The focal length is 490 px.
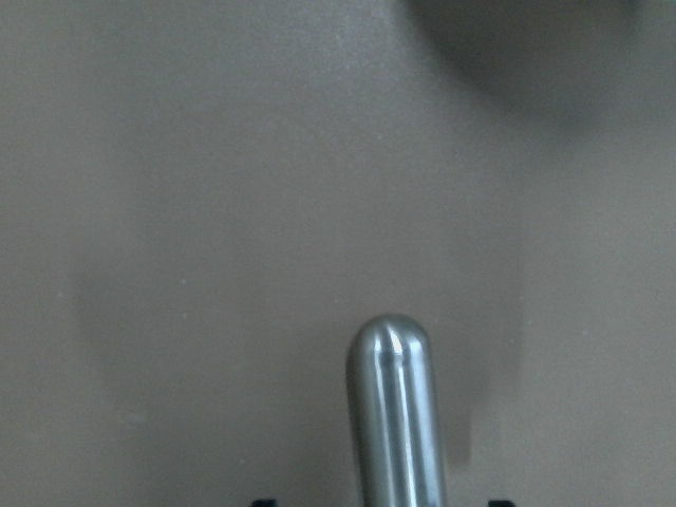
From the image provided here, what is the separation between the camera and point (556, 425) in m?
0.17

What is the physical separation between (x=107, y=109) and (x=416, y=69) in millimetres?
100

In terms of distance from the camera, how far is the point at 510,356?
6.62 inches

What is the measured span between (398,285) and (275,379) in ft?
0.17

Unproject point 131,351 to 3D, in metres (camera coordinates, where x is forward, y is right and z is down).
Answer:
(0.162, -0.069, 0.033)

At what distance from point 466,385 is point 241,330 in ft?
0.26

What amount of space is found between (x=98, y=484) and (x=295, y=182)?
0.399 feet

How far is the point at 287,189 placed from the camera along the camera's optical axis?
16.1cm

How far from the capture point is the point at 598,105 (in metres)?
0.16

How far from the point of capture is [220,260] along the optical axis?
161 mm

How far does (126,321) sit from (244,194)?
0.06 metres

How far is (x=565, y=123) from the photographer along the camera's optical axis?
16.3 centimetres

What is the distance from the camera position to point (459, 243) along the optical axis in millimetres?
164

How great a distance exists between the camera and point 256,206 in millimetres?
161

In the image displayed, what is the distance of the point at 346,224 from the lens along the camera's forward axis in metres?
0.16

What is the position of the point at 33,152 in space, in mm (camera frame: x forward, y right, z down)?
(156, -98, -32)

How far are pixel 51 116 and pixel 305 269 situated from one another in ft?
0.31

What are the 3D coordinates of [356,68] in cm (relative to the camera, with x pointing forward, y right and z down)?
(15.8, 0.6, -6.0)
